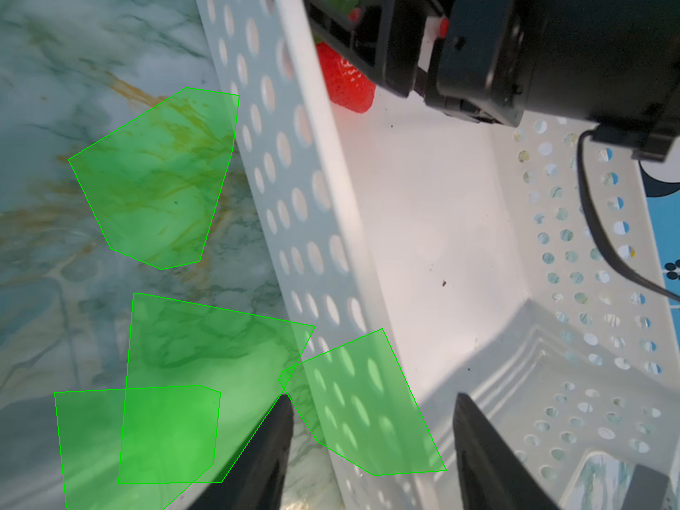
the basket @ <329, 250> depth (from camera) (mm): 79
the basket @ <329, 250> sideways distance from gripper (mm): left 10
